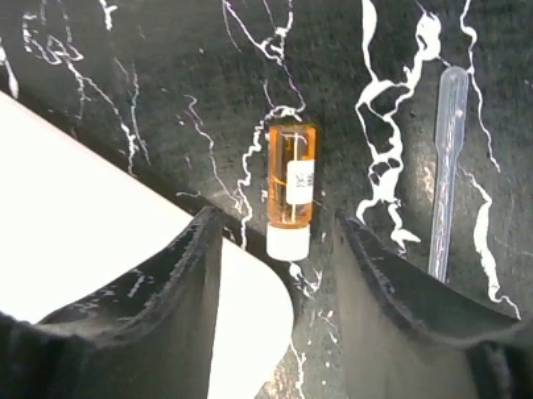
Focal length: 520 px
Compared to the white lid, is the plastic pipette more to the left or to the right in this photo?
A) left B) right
B

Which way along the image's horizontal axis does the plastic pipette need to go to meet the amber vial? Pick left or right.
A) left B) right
A

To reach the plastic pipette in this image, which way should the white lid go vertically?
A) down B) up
B

